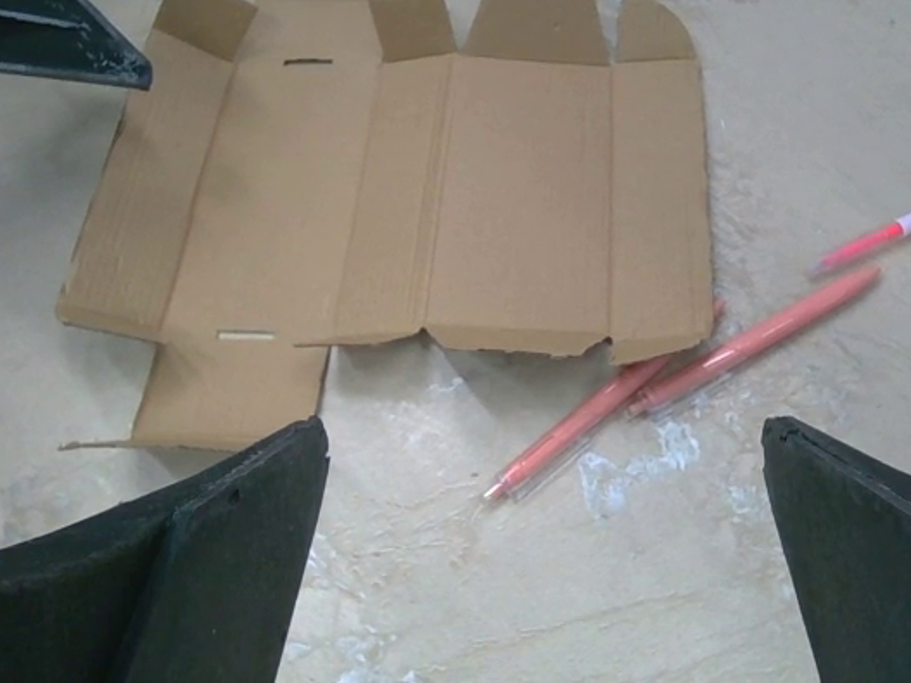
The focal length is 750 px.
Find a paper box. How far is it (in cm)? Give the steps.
Pixel: (375, 185)
Edges: (98, 186), (704, 157)
Size in pixels = √((704 − 98)² + (186 − 157)²) = 607 px
True size ≈ 31.8 cm
Depth = focal length × true size ÷ size in pixels = 750 × 31.8 ÷ 607 = 39.3 cm
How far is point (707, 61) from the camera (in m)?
0.440
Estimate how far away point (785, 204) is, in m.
0.395
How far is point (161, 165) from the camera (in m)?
0.407
